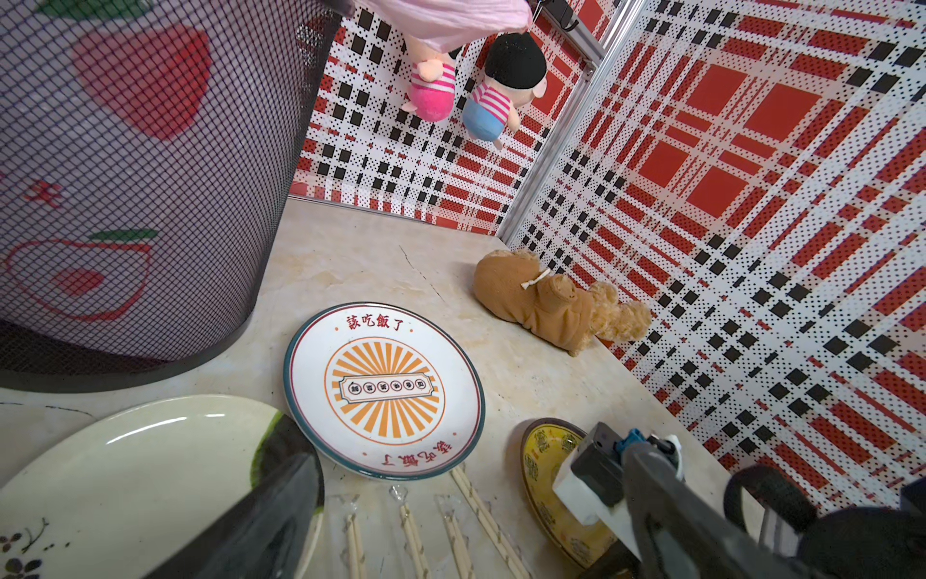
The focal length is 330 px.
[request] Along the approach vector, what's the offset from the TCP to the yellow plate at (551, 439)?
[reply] Close to 0.201 m.
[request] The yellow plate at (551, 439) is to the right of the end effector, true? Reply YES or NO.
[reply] YES
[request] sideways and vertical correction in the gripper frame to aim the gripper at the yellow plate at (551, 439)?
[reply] Move 0.097 m to the right and 0.232 m down.
